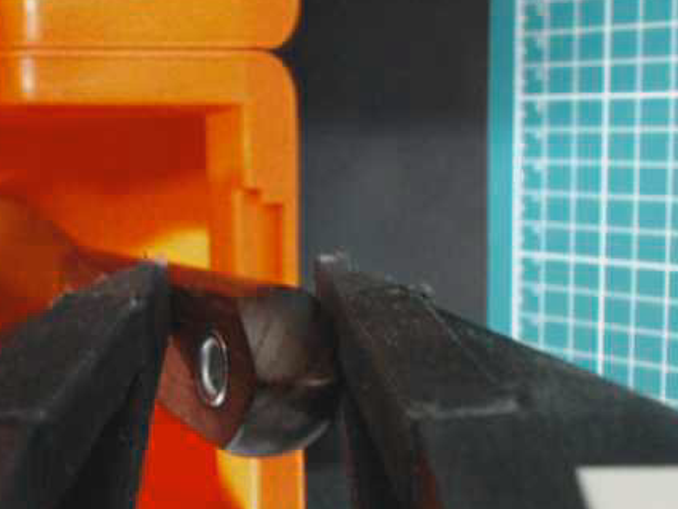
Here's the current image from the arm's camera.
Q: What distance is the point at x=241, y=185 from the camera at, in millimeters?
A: About 190 mm.
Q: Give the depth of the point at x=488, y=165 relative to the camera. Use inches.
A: About 13.2 in.
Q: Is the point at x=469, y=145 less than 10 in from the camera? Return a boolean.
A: False
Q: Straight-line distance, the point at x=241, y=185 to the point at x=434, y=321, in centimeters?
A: About 8.5 cm.
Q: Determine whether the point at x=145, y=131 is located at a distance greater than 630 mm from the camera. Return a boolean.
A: False
